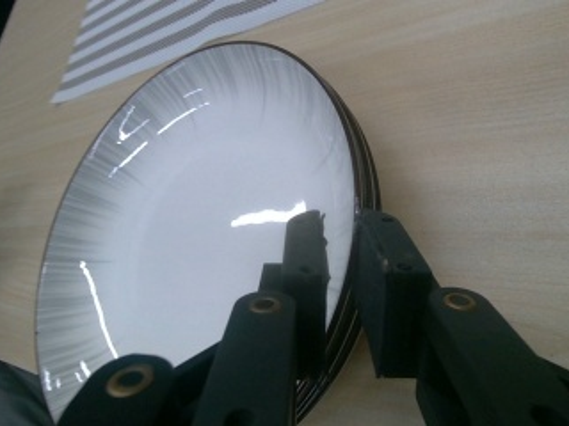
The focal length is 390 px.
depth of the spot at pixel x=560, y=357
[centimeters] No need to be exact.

About 12 centimeters

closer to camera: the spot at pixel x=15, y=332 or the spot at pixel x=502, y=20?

The spot at pixel x=502, y=20

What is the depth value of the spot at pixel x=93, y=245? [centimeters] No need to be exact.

About 23 centimeters

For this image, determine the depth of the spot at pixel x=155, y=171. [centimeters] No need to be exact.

About 23 centimeters

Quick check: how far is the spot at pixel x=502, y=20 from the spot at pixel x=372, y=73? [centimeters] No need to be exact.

About 6 centimeters

